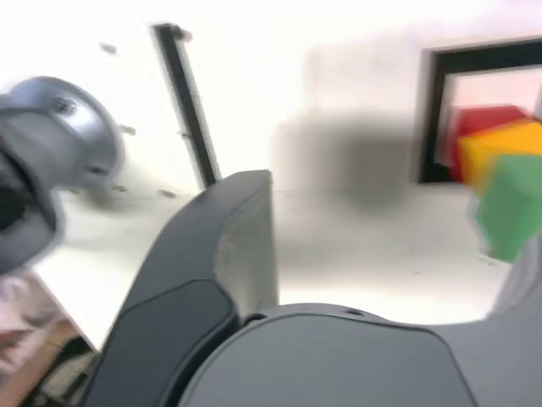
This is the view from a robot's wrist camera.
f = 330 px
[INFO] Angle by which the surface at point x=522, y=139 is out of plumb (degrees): 7
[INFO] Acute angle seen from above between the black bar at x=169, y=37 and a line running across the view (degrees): 81
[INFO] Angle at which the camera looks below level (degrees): 53
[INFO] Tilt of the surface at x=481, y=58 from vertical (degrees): 89
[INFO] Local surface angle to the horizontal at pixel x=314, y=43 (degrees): 0
